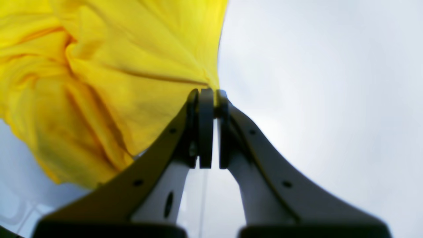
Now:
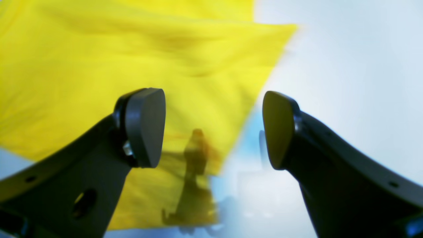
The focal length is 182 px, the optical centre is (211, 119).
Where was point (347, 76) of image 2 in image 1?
[377, 126]
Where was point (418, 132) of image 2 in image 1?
[417, 184]
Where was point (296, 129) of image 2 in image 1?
on the gripper
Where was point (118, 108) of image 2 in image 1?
on the gripper
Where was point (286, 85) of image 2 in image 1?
[315, 126]
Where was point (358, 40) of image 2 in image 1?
[399, 91]
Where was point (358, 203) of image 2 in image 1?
on the gripper
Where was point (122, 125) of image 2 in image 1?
on the gripper
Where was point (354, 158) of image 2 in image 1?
on the gripper
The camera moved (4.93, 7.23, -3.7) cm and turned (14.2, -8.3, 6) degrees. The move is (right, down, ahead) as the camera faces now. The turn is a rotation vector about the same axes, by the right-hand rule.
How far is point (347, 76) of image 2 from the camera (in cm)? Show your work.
Match in image 1: (377, 126)
Lens distortion: small
Without the rotation = (377, 126) rotated by (-14.2, 8.3, -6) degrees = (442, 155)
Parallax in x = 442 - 347 = 95 px
Pixels from centre = 442 - 211 = 231 px
Depth = (focal length × move right - pixels from centre × move ahead) / parallax = (182 × 4.93 - 231 × (-3.7)) / 95 = (897.26 - (-854.7)) / 95 = 1751.96 / 95 = 18.4 cm
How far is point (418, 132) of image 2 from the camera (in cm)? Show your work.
Match in image 1: (417, 184)
Lens distortion: too large to triangulate
Estimated depth ≈ 17.1 cm
